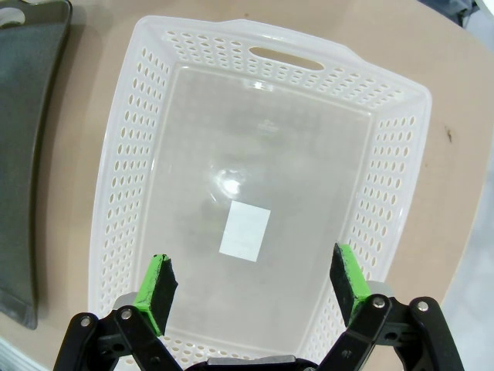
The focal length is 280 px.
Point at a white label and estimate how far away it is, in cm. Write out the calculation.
Position in the image: (246, 229)
Edge pixels: (237, 258), (251, 205)
Size in the image = √((251 - 237)² + (258 - 205)²) = 55 px
True size ≈ 5.1 cm
Depth = focal length × true size / size in the image = 280 × 5.1 / 55 = 26.0 cm
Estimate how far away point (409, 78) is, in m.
0.23
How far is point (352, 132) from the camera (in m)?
0.24
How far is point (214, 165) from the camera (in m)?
0.25
